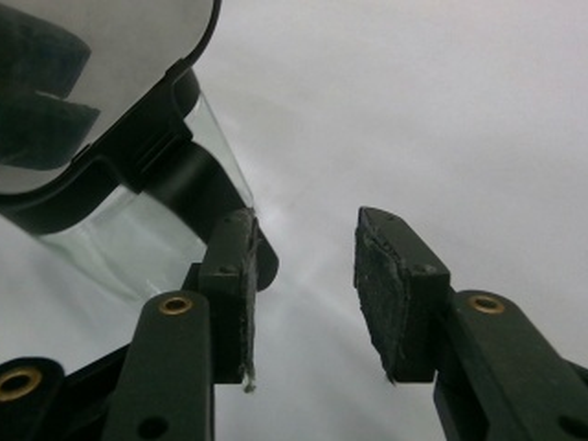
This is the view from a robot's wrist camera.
How far from the camera would you say the spot at pixel (377, 153) is?
a. 7.3 inches b. 12.6 inches
Answer: a.
In the actual world, the spot at pixel (458, 30) is how far from the spot at pixel (83, 101)?
a. 13.2 inches b. 8.4 inches c. 20.9 inches
Answer: b.
which one closer to camera, the spot at pixel (83, 101) or the spot at pixel (458, 30)?
a. the spot at pixel (83, 101) b. the spot at pixel (458, 30)
Answer: a.
Give me the depth of the spot at pixel (577, 72).
a. 7.4 inches b. 16.0 inches
Answer: a.
The spot at pixel (399, 94) or the spot at pixel (182, 322), which one's closer?
a. the spot at pixel (399, 94) b. the spot at pixel (182, 322)
Answer: b.
The spot at pixel (577, 72) to the spot at pixel (377, 153), how far?
a. 8.5 inches b. 3.9 inches
Answer: b.
how far is the spot at pixel (182, 322) from the spot at pixel (254, 81) in real life
a. 4.6 inches b. 7.7 inches
Answer: b.
